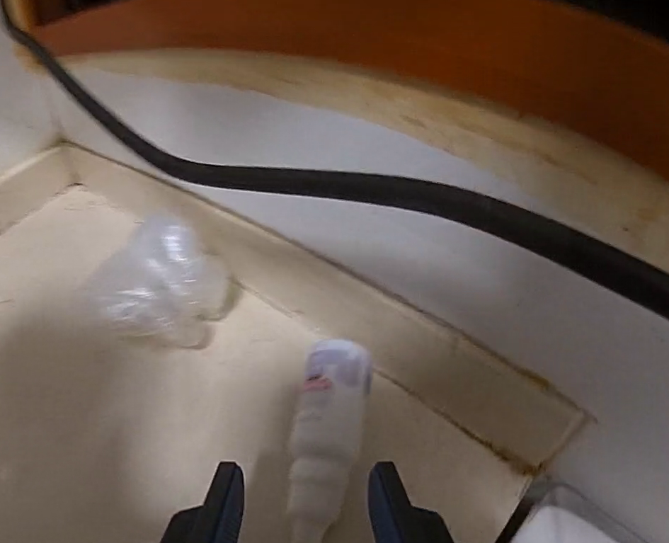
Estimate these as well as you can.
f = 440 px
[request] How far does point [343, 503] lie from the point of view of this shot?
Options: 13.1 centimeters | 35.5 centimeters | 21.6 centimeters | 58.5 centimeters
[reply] 13.1 centimeters
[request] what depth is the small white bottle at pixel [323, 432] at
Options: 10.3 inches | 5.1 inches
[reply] 5.1 inches
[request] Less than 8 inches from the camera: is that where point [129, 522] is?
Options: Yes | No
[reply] Yes
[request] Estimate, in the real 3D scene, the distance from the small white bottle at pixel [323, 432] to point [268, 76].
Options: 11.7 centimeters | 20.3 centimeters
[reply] 11.7 centimeters
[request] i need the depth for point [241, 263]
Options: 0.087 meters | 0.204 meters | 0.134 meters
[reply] 0.204 meters
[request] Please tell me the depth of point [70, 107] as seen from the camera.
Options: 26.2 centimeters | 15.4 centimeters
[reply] 26.2 centimeters
